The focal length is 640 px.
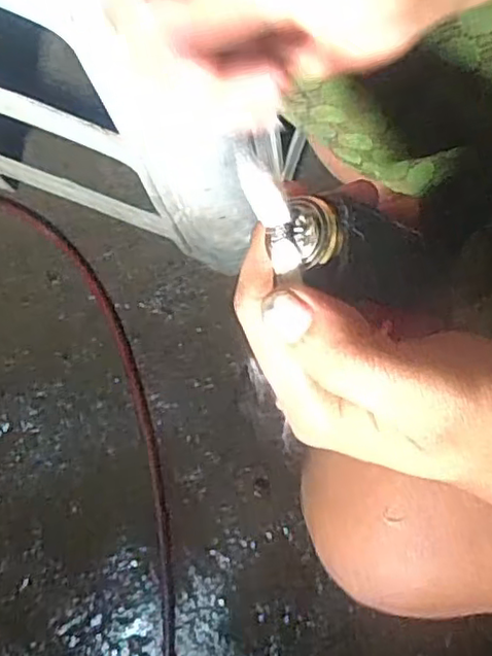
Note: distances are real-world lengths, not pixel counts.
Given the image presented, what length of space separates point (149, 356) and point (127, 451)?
112mm

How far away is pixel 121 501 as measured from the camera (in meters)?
0.821

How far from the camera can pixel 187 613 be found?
0.816 meters

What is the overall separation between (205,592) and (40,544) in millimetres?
198

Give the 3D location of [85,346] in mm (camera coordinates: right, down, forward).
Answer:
(-200, 14, 826)

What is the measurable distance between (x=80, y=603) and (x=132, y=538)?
8.7 cm

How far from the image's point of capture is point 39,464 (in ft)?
2.690

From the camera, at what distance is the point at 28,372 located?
827mm

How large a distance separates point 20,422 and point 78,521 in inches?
5.30

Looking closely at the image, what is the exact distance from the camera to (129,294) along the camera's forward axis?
2.713 ft

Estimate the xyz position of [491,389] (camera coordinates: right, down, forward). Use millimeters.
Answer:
(69, 15, 187)

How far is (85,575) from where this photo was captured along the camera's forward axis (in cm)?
81.8

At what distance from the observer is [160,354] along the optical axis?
2.714 feet

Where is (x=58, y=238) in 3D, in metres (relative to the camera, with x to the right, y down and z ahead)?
(-0.245, -0.123, 0.832)

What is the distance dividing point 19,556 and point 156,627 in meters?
0.177

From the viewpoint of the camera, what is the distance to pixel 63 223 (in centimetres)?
83.2

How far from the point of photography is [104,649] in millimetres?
811
